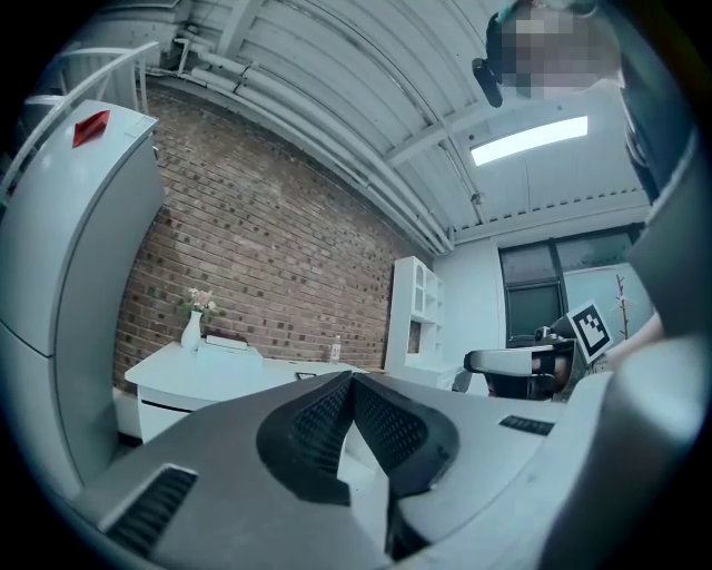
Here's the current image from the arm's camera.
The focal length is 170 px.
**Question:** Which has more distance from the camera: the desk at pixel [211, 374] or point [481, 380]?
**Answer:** Point [481, 380].

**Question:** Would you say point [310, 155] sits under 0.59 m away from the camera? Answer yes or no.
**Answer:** No.

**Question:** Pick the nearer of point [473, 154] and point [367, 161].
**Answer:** Point [473, 154].

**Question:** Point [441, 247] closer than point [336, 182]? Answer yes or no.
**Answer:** No.

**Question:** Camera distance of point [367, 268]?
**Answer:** 1.74 m.

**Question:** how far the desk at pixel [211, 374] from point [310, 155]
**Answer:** 1.87 m.

